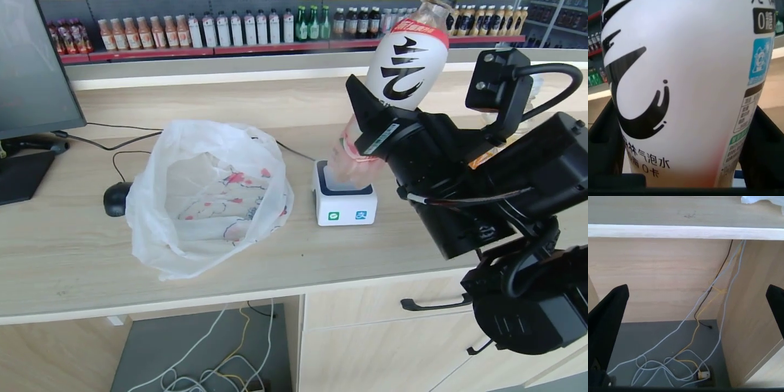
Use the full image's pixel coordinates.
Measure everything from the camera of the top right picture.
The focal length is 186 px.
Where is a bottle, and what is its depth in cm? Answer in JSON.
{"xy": [682, 89], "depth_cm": 6.1}
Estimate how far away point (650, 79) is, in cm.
6.2
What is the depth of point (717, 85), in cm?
6.0
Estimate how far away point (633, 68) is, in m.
0.063
